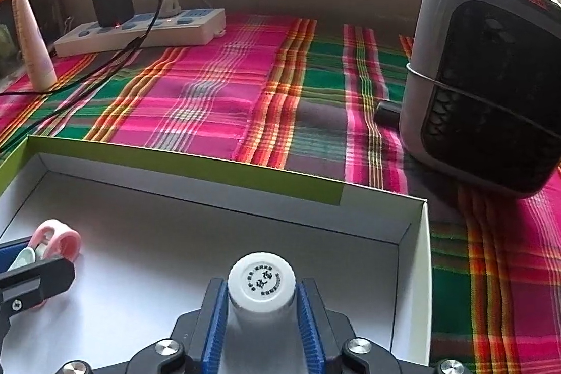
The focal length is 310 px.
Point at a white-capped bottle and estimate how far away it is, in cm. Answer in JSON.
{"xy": [262, 286], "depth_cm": 11.7}
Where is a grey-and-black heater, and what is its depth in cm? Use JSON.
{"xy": [499, 78], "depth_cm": 11.2}
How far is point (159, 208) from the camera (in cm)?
16.5
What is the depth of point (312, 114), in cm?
21.4
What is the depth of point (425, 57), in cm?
13.4
